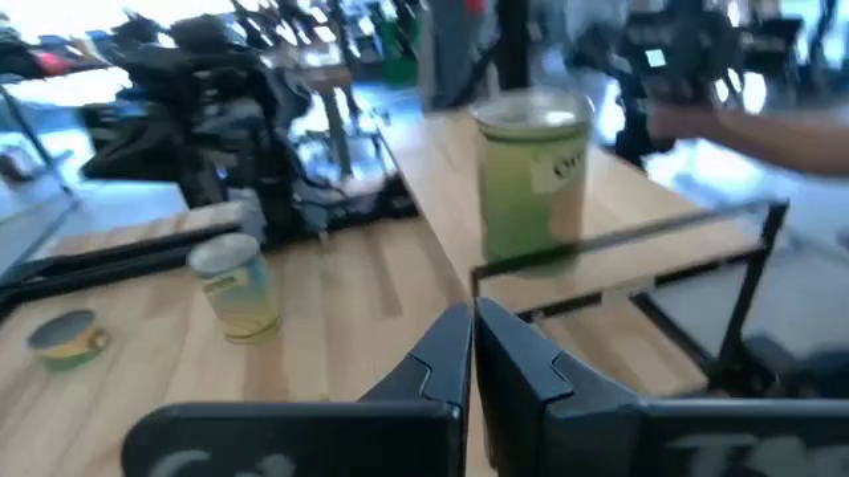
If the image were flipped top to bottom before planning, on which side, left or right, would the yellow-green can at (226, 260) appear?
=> Left
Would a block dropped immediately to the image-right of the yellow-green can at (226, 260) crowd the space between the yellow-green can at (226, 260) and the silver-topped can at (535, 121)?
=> Yes
